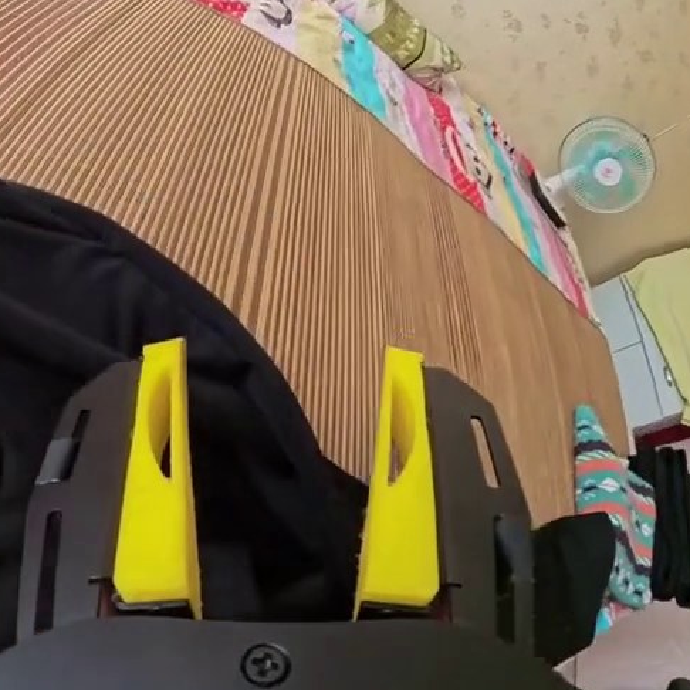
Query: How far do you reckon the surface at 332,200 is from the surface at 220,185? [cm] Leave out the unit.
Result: 18.1
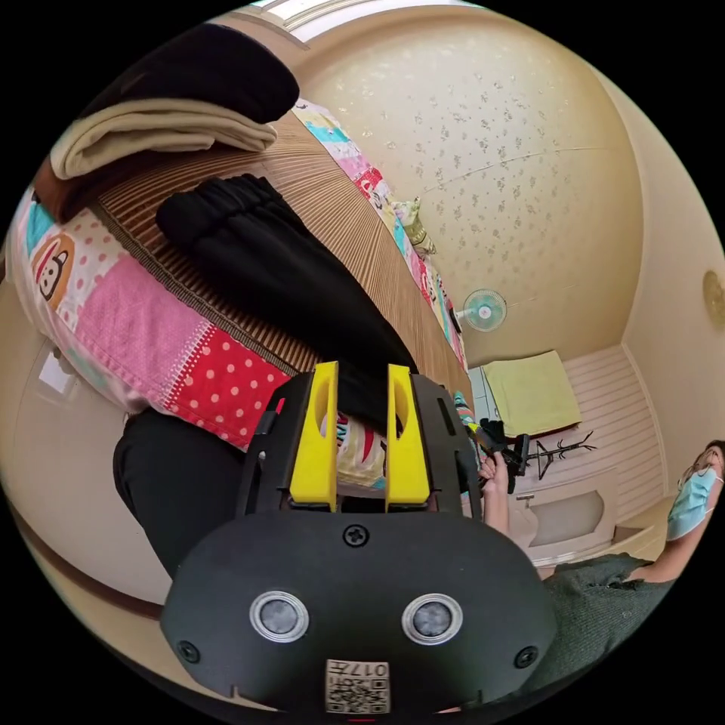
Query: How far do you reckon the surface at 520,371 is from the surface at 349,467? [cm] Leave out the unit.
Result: 313.8
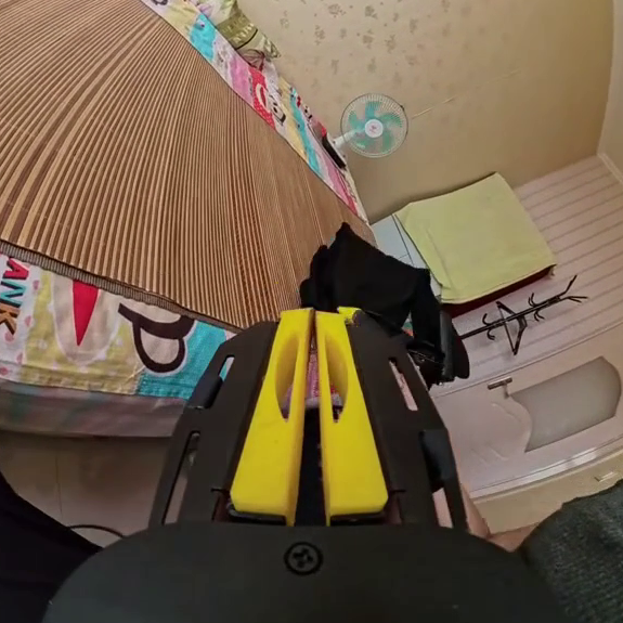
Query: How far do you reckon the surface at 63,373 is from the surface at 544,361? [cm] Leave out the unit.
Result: 296.2
